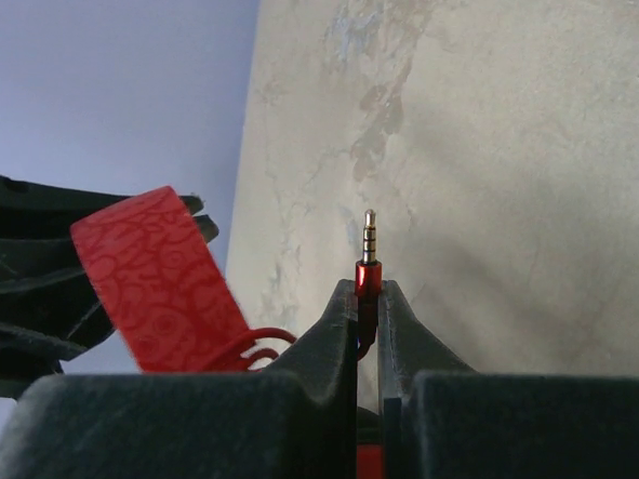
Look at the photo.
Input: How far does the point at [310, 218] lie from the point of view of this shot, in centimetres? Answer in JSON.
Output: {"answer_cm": 33.1}
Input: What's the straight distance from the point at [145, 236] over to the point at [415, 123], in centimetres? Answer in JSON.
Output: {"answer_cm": 12.5}
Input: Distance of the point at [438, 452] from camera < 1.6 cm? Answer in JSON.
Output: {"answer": false}
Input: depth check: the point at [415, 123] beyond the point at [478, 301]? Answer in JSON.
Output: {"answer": true}
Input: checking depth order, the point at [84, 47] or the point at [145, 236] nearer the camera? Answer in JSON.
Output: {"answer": "point at [145, 236]"}
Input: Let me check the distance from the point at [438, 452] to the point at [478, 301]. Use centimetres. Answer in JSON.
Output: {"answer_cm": 15.0}
